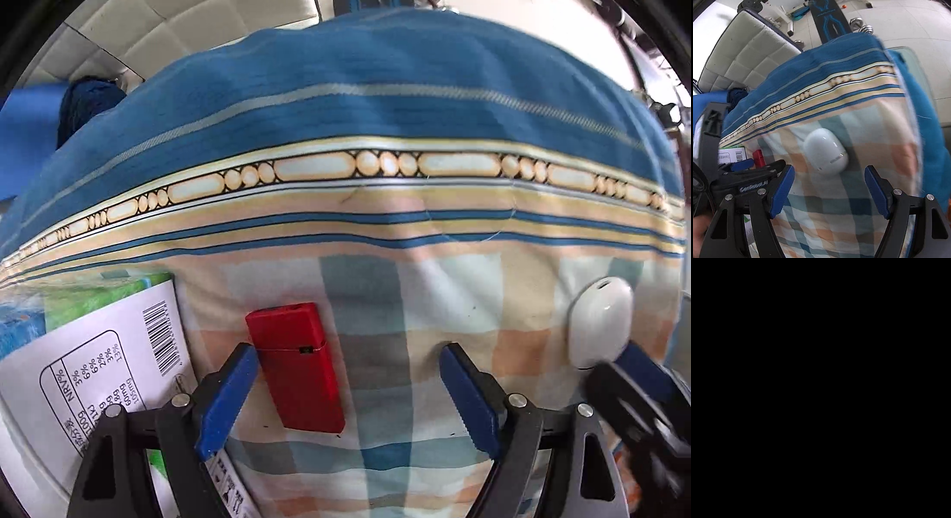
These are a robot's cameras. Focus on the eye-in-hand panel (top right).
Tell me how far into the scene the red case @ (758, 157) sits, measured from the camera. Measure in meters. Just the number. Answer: 0.20
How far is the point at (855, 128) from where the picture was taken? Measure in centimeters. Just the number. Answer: 10
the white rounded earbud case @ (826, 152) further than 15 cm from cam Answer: no
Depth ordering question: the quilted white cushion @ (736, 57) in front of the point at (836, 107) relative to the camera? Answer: no
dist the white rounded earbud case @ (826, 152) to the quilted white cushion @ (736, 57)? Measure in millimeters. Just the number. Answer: 628
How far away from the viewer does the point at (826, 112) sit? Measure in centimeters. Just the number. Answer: 12
